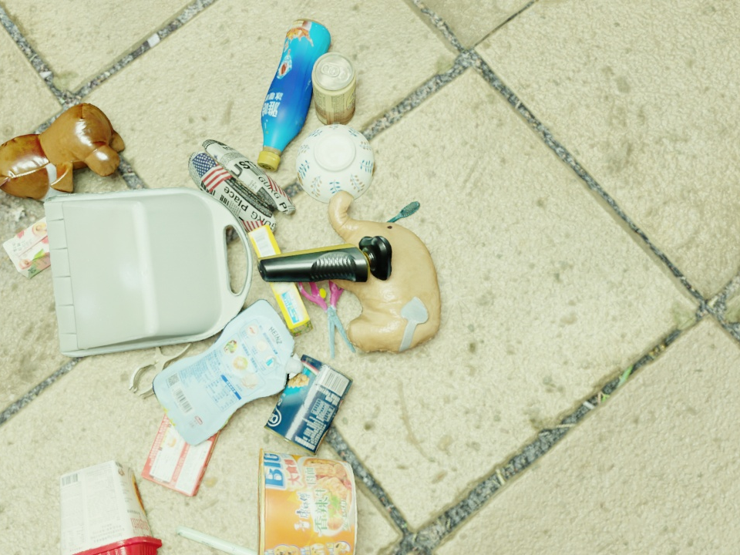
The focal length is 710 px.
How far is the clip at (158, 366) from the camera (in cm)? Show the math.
Edges: (187, 343), (140, 398)
Actual span ≈ 9.8 cm
Span in pixels = √((187 − 140)² + (398 − 343)²) = 72 px
Distance = focal length × actual span ÷ span in pixels = 710 × 9.8 ÷ 72 = 96.6 cm
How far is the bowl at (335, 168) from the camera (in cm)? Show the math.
Edges: (295, 163), (374, 163)
Actual span ≈ 11.0 cm
Span in pixels = 374 − 295 = 79 px
Distance = focal length × actual span ÷ span in pixels = 710 × 11.0 ÷ 79 = 98.9 cm
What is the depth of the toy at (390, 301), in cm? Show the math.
Edges: (346, 191), (378, 351)
Actual span ≈ 21.6 cm
Span in pixels = √((378 − 346)² + (351 − 191)²) = 163 px
Distance = focal length × actual span ÷ span in pixels = 710 × 21.6 ÷ 163 = 94.1 cm
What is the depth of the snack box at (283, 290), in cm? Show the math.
Edges: (257, 227), (302, 333)
Actual span ≈ 15.2 cm
Span in pixels = √((302 − 257)² + (333 − 227)²) = 115 px
Distance = focal length × actual span ÷ span in pixels = 710 × 15.2 ÷ 115 = 93.8 cm
